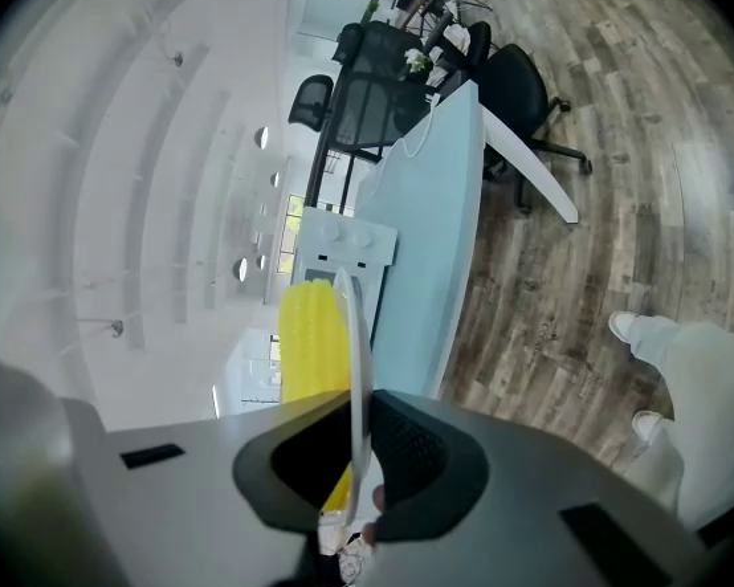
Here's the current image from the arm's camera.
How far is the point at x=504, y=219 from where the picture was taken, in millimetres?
964 mm

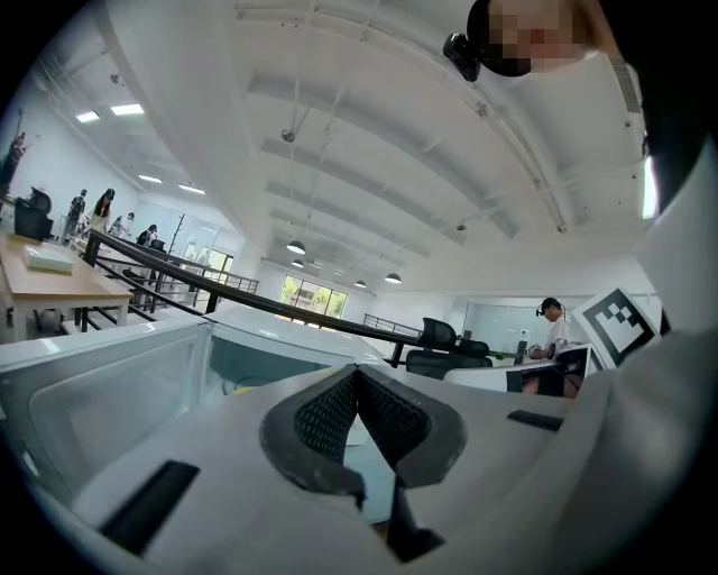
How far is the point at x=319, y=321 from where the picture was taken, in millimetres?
1060 mm

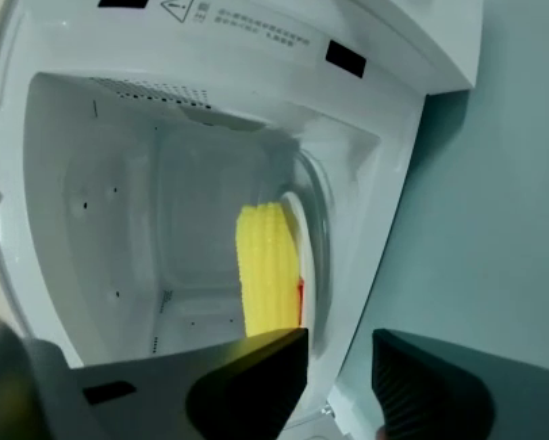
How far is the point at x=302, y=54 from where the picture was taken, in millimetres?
80 mm

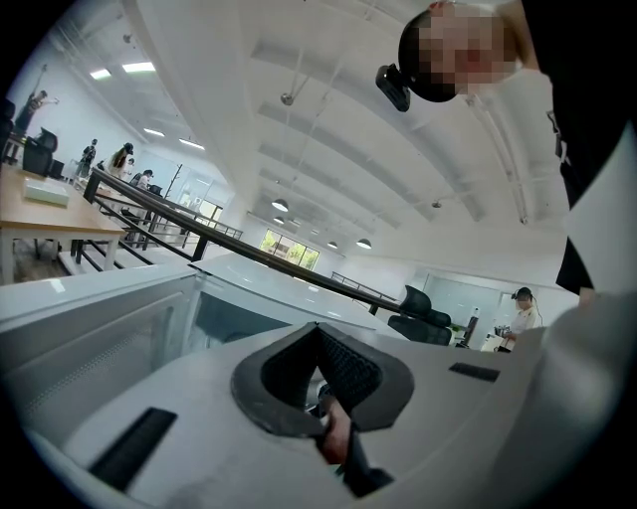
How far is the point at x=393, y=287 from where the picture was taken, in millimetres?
4546 mm

